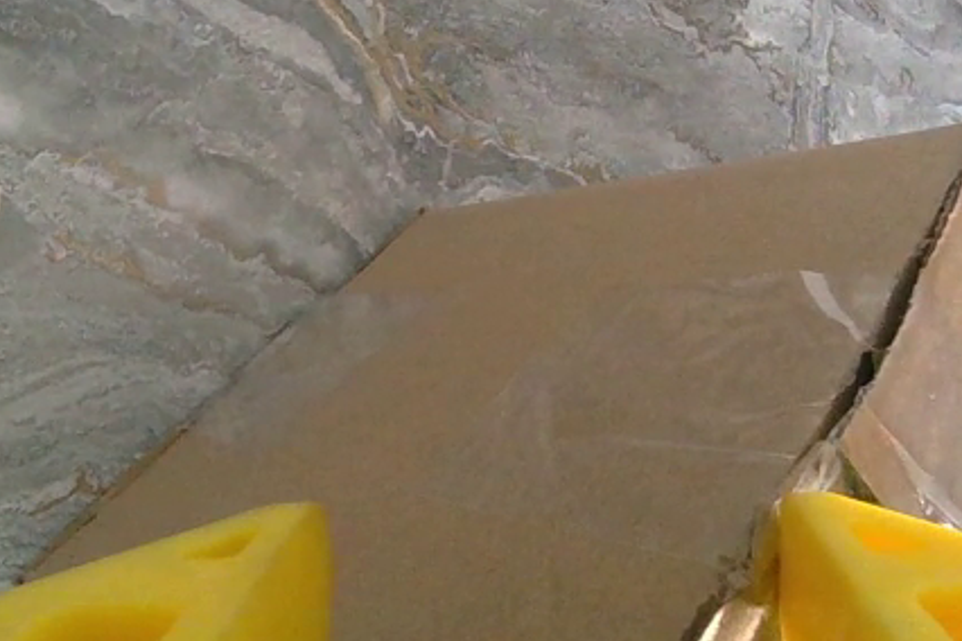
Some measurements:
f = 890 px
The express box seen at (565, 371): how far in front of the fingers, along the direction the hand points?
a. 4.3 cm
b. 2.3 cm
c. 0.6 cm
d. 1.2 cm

a

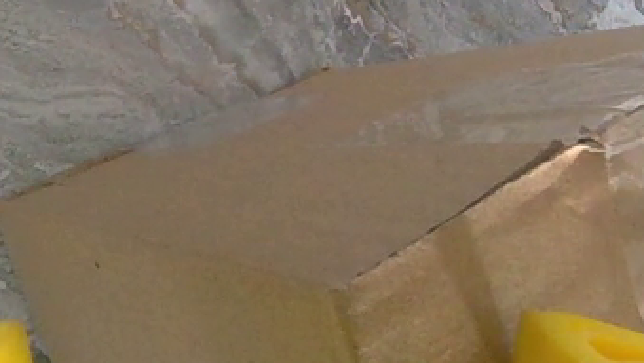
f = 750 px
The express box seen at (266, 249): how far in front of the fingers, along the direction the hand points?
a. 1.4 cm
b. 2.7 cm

a

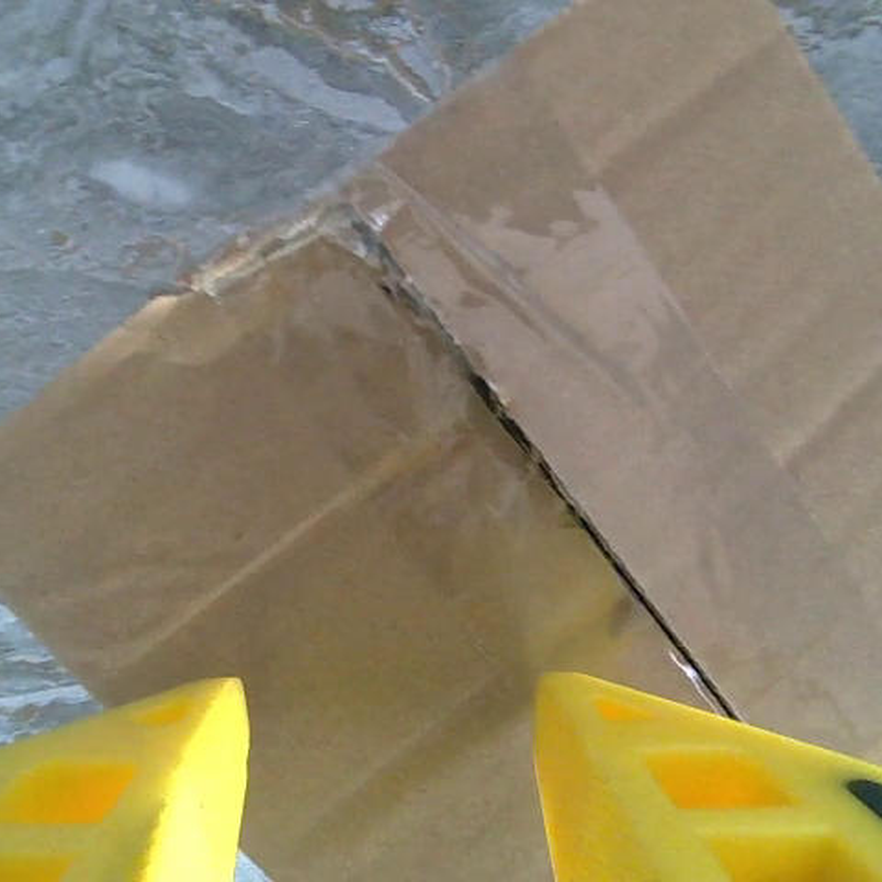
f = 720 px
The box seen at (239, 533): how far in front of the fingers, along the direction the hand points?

0.7 cm

